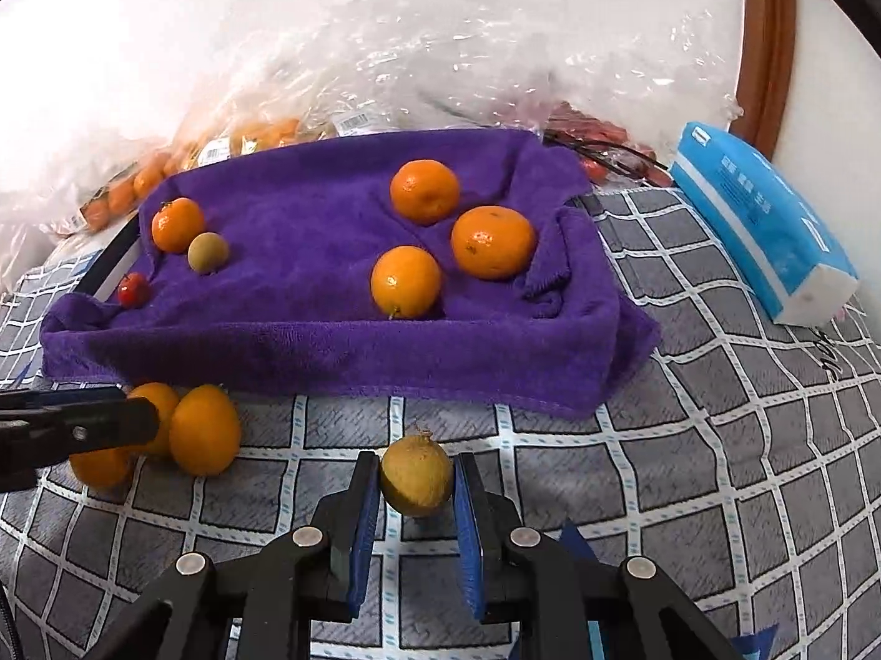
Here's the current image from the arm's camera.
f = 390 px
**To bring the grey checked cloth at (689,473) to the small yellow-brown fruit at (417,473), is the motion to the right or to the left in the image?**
left

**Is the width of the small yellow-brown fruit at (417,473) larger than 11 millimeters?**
yes

